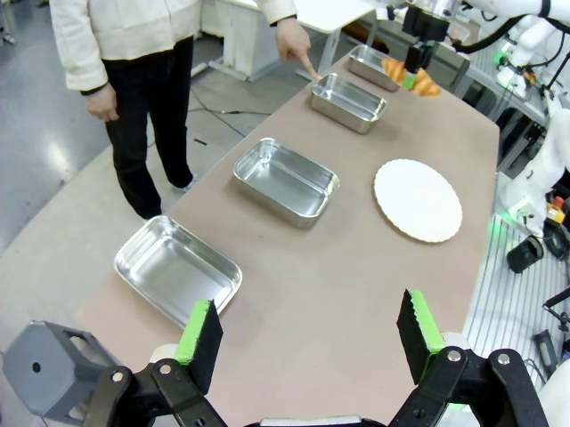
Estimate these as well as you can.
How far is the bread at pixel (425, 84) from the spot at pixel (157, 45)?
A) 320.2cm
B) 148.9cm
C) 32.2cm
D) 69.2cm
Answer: D
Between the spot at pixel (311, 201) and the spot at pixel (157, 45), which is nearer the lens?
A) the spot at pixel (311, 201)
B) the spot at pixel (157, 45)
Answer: A
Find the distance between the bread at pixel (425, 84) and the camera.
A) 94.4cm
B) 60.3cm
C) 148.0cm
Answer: B
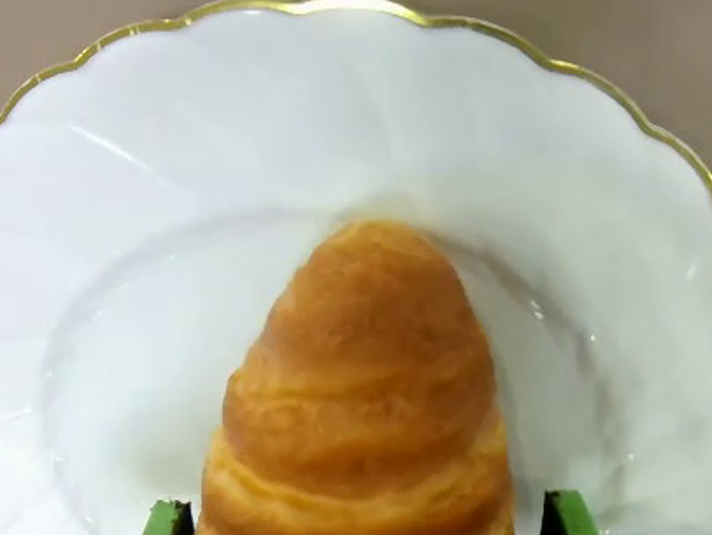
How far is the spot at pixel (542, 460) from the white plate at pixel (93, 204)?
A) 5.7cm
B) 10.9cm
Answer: B
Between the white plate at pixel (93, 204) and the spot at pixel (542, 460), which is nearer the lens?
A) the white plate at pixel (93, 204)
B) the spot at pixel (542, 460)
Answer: A
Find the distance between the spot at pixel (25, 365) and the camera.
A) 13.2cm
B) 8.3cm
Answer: A
